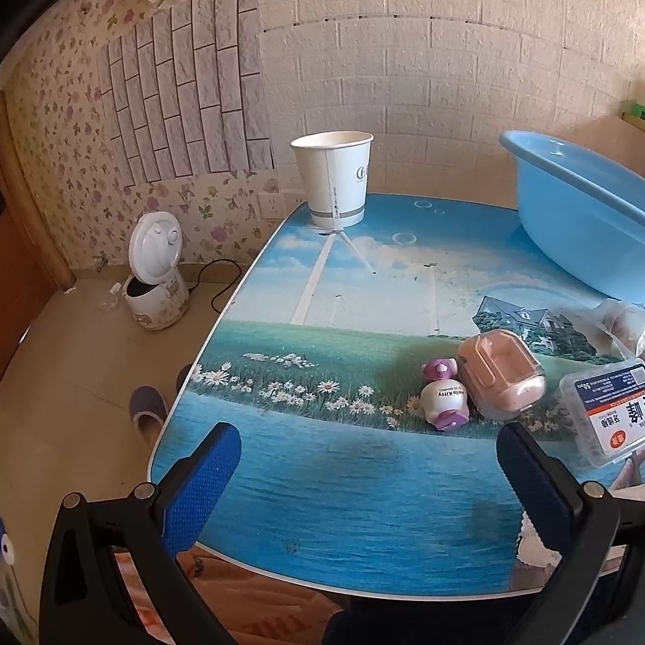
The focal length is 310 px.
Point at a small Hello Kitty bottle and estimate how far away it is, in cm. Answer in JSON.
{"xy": [444, 399], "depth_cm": 13.7}
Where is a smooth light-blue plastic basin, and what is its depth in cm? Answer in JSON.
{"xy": [591, 214], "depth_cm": 16.5}
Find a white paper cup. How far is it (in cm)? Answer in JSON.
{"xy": [332, 160], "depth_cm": 21.8}
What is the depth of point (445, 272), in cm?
22.8
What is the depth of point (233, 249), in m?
0.956
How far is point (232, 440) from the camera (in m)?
0.100
